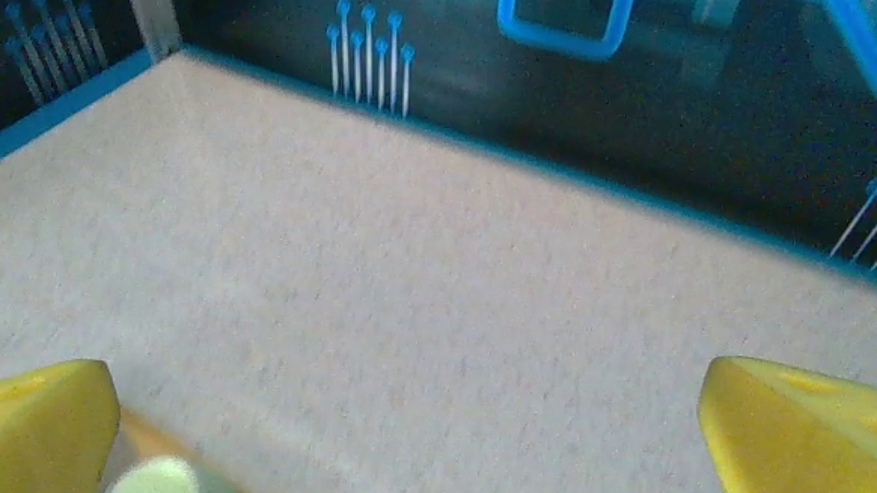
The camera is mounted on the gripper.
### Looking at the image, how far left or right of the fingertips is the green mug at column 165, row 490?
It's 13.2 cm to the left.

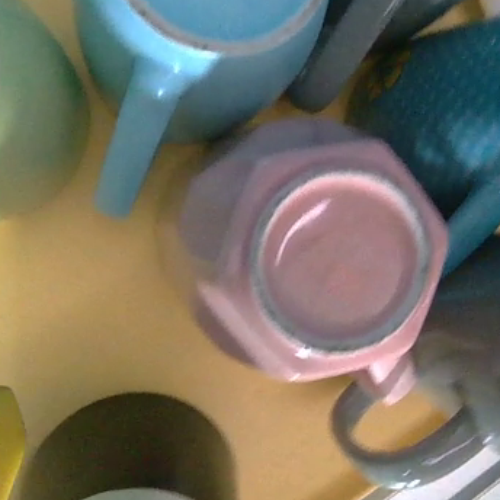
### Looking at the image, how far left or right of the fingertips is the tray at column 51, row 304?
It's 10.0 cm to the left.

